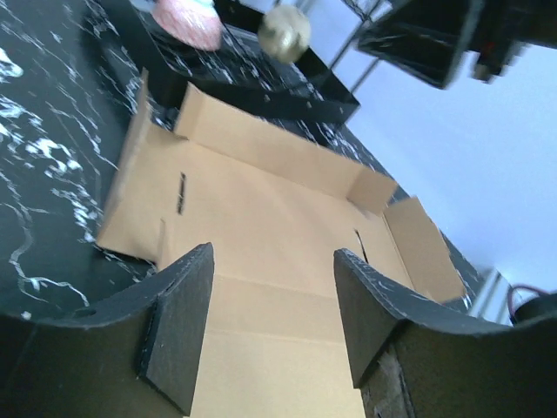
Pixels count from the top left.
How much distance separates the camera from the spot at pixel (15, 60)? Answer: 13.9 inches
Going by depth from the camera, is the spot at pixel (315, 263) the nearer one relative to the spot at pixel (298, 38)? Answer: yes
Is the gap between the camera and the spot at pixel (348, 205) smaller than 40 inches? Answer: yes
